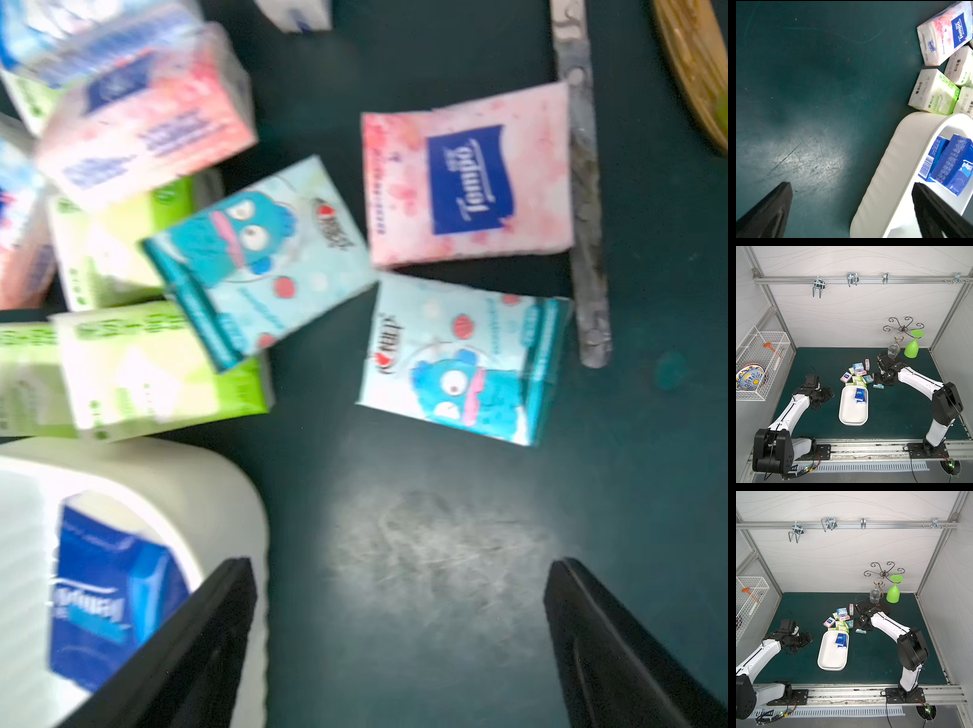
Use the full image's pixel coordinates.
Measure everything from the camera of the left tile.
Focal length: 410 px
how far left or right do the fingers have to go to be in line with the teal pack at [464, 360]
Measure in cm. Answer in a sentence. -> The horizontal offset in the image from the tool tip to the teal pack at [464, 360] is 2.4 centimeters to the right.
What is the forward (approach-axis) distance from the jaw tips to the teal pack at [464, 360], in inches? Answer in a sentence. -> Along the gripper's pointing direction, the teal pack at [464, 360] lies ahead of the fingertips by 3.0 inches.
